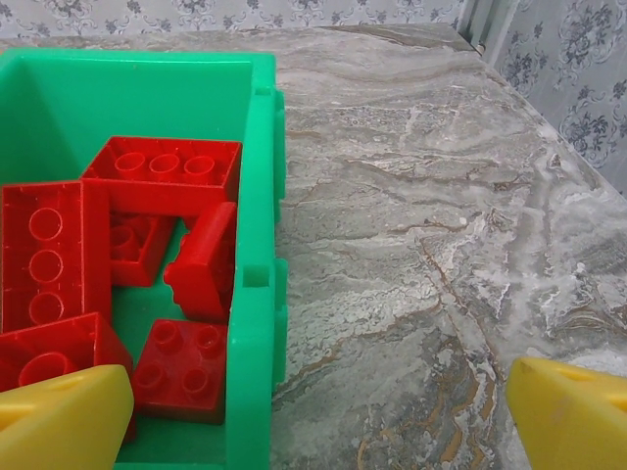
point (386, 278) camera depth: 8 inches
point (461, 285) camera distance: 7 inches
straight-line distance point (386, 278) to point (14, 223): 6 inches
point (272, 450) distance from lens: 5 inches
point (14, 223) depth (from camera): 6 inches
